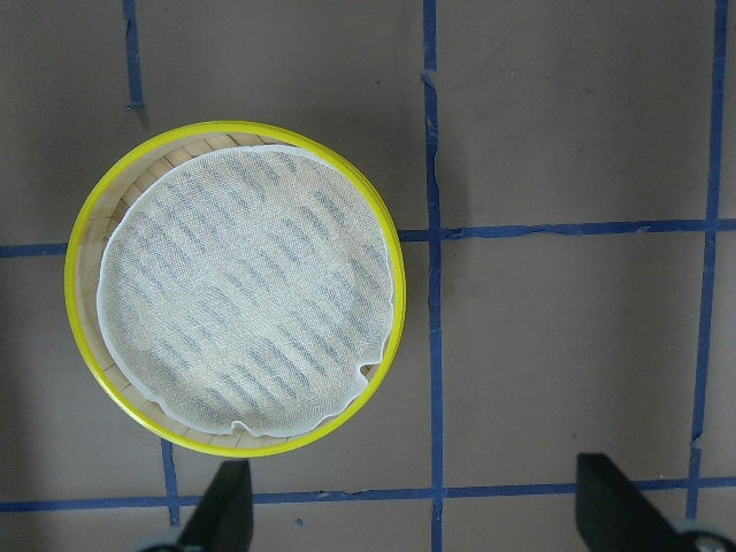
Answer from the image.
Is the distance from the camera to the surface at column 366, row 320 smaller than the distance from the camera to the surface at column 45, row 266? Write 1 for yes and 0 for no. 1
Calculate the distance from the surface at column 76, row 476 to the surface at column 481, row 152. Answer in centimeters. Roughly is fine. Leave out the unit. 47
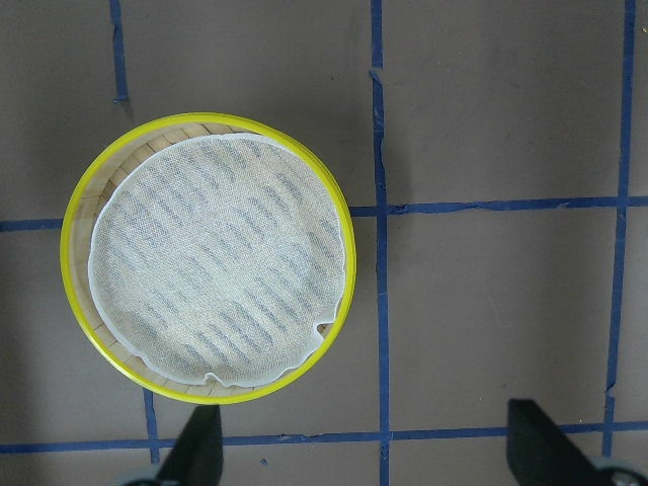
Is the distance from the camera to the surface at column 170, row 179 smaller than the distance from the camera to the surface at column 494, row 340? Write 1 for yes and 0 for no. 1
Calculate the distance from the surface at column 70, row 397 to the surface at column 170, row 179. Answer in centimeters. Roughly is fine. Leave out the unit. 29
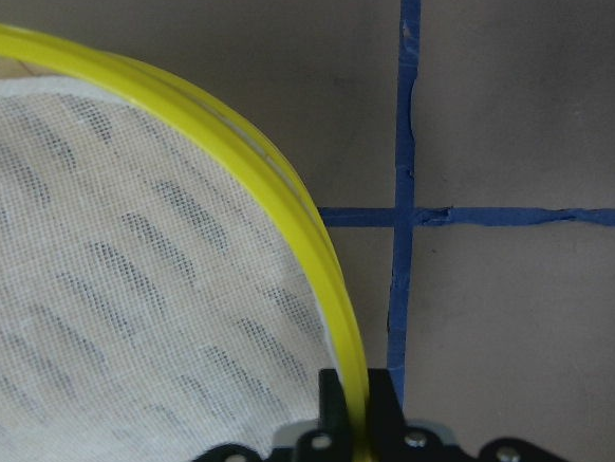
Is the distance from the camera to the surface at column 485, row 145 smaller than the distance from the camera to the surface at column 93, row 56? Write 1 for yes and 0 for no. 0
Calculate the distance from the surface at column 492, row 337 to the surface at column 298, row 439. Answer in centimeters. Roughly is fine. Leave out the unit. 19
